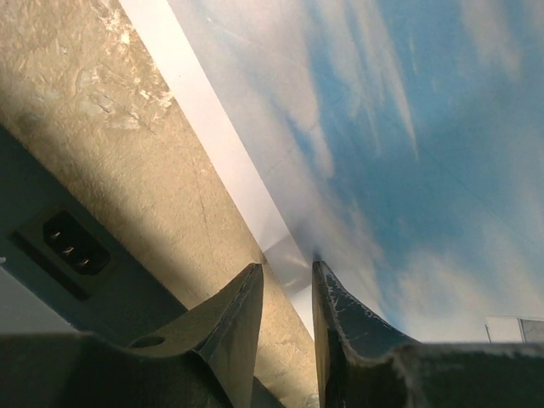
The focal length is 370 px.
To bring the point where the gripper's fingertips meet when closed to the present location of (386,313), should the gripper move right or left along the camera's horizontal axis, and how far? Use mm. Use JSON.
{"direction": "right", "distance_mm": 44}

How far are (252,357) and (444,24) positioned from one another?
115mm

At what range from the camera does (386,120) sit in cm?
12.1

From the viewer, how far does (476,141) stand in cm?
11.8

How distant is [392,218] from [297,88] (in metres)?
0.060

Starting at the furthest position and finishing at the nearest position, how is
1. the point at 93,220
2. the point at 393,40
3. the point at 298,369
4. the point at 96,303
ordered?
the point at 298,369 → the point at 93,220 → the point at 96,303 → the point at 393,40

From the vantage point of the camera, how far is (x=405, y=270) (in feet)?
0.479

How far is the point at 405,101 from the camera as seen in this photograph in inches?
4.62

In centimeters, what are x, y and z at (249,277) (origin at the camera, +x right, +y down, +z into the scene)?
(-0.7, 2.4, 12.0)

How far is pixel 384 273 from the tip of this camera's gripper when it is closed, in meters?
0.040

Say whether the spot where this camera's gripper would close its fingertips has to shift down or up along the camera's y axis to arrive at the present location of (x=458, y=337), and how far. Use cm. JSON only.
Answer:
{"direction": "down", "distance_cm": 3.3}

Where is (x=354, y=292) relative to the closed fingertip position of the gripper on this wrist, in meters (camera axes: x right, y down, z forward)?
(0.029, 0.012, 0.007)

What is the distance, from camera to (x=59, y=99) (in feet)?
0.447

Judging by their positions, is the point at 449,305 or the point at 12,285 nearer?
the point at 12,285

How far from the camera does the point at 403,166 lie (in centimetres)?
12.7

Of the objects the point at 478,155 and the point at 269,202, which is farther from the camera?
the point at 269,202

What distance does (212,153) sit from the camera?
0.444ft

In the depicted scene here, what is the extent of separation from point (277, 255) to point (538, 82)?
11.0cm

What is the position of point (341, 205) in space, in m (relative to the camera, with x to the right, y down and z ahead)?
(0.027, 0.000, 0.139)

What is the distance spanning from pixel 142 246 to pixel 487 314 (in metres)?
0.150

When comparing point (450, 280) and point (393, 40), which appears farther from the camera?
point (450, 280)

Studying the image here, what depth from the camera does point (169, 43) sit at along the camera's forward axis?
12.0cm

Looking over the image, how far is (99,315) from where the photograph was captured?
13.3cm

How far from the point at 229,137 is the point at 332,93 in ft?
0.128

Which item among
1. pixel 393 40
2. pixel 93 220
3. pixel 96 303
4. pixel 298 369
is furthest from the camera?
pixel 298 369

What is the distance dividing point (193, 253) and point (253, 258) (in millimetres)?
26

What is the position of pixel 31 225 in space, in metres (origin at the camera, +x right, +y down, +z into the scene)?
(-0.079, 0.007, 0.128)
